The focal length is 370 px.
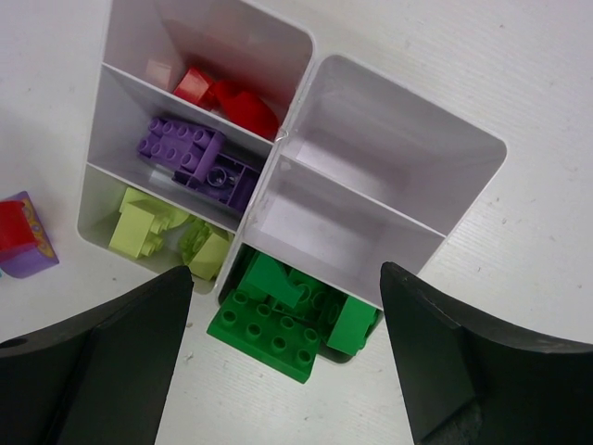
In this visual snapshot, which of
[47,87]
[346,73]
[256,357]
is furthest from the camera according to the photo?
[47,87]

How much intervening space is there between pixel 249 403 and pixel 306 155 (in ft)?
0.684

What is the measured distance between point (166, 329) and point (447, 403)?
0.281 ft

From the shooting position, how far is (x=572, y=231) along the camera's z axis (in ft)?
0.983

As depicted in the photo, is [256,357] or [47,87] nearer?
[256,357]

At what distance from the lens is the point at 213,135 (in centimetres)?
22.4

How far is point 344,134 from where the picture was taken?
270mm

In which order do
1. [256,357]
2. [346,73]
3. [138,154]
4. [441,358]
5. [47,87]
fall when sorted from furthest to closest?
[47,87]
[138,154]
[256,357]
[346,73]
[441,358]

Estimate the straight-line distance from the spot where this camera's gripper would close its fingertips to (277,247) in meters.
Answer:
0.091

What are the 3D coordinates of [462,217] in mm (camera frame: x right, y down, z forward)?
(79, -4, 176)

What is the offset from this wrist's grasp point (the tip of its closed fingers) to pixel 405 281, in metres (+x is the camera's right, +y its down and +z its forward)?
(0.040, -0.001, -0.031)

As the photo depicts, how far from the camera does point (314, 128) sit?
0.928 ft

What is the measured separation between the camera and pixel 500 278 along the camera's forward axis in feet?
0.986

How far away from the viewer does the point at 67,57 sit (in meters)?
0.283

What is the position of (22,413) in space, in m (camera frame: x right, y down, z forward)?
(-0.045, 0.031, 0.060)

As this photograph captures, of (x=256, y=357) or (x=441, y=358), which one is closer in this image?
(x=441, y=358)

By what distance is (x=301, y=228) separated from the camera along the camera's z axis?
29.2 cm

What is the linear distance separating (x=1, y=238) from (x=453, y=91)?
0.343 metres

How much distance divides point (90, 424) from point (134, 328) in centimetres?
2.5

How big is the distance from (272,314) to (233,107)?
14.3cm

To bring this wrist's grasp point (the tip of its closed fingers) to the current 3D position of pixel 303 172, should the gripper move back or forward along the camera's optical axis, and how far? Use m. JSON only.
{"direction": "forward", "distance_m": 0.055}

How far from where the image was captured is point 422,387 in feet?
0.327

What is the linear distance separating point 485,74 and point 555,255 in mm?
159

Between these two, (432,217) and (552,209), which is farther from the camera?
(552,209)

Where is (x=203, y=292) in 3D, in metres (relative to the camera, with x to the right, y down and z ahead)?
(-0.059, 0.042, 0.228)

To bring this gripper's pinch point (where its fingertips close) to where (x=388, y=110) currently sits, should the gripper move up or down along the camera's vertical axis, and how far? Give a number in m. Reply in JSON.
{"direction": "up", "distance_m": 0.077}

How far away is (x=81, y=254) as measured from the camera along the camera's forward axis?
291 mm
